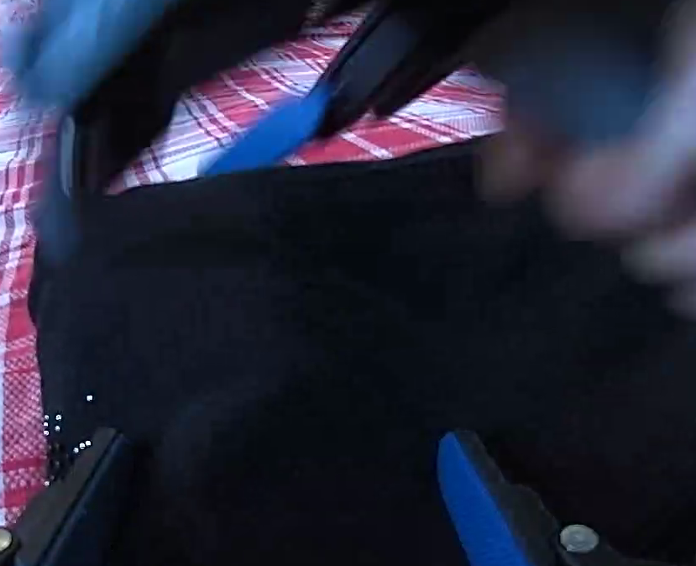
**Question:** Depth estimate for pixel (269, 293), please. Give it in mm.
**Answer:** 134 mm.

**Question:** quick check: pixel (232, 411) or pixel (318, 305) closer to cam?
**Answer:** Pixel (232, 411).

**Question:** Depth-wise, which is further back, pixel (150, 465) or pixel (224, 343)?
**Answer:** Pixel (224, 343).

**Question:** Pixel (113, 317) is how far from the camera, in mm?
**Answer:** 130 mm.

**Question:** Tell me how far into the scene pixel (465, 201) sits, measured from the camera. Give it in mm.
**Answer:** 157 mm.

